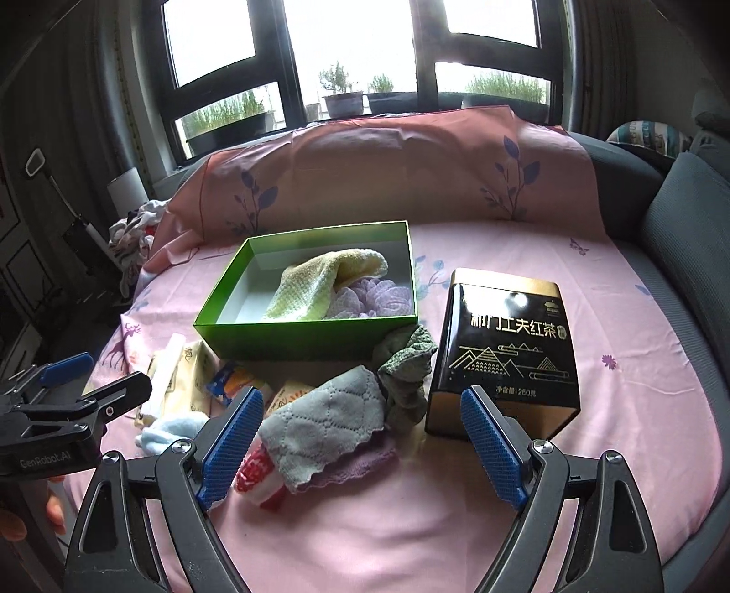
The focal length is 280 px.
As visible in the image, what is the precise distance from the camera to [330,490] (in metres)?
0.221

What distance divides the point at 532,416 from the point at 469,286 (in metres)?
0.136

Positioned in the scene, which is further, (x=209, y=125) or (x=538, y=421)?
(x=209, y=125)

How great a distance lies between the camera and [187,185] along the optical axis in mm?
565

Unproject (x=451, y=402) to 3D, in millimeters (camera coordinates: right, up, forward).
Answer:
(66, -67, 196)

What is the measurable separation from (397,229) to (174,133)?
4.469ft

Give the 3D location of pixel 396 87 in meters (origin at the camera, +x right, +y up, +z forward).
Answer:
(0.149, 1.003, 0.957)

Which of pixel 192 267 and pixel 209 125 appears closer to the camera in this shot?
pixel 192 267

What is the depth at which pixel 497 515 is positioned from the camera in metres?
0.177

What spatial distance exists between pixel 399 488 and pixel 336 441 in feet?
0.242

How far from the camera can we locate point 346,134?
1.746 feet

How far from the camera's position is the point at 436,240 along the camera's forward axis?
0.486 m

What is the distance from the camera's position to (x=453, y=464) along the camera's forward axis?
8.85 inches

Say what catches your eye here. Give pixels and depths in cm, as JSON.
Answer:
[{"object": "dull green cloth", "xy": [405, 373], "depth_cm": 23.4}, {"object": "grey quilted cloth", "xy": [329, 419], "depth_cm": 22.9}]

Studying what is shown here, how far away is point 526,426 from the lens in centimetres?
19.3

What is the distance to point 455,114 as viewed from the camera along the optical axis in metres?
0.482

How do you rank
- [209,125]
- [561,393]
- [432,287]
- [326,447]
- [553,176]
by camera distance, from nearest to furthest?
1. [561,393]
2. [326,447]
3. [432,287]
4. [553,176]
5. [209,125]

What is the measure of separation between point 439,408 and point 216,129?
1484 millimetres
